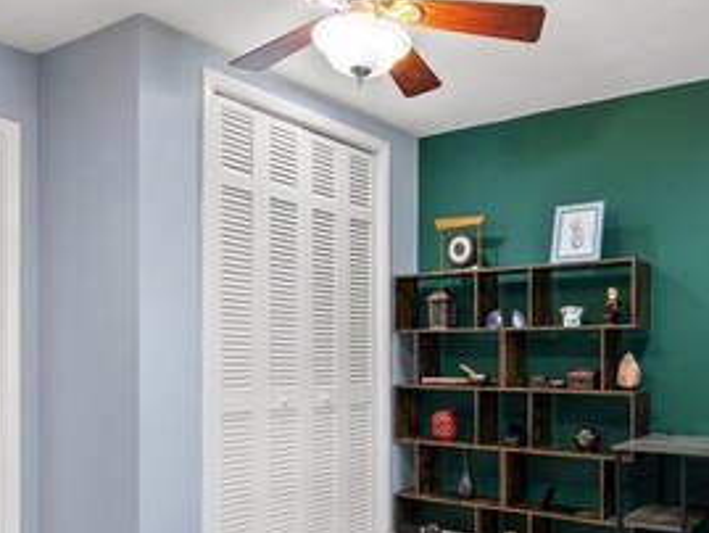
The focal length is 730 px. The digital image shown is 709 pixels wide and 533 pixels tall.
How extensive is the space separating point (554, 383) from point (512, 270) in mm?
657

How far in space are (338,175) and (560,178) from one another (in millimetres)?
1265

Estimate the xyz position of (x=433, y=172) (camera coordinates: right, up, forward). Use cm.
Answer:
(54, 59, 476)

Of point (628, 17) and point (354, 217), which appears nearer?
point (628, 17)

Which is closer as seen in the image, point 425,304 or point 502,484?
point 502,484

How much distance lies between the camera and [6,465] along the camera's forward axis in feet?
11.4

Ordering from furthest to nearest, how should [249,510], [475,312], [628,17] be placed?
[475,312], [249,510], [628,17]

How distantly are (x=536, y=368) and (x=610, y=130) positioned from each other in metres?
1.39

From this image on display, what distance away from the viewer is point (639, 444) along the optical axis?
10.4ft

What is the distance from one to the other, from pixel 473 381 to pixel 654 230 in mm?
1308

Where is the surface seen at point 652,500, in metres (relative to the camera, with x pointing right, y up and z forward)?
(1.57, -1.22, 3.61)

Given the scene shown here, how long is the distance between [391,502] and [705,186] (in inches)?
99.7

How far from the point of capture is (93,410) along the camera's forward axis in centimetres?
334

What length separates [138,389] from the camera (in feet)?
10.4

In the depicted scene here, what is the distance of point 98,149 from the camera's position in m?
3.43

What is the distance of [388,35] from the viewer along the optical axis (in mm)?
2274

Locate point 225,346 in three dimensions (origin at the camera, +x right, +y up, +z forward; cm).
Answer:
(-59, -39, 357)

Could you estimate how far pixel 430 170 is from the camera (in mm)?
4775

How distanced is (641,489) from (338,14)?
2.76 metres

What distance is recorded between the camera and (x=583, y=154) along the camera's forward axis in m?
4.05

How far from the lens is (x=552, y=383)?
3.86 meters

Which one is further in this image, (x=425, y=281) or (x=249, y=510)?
(x=425, y=281)

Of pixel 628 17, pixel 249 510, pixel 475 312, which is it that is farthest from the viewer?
pixel 475 312
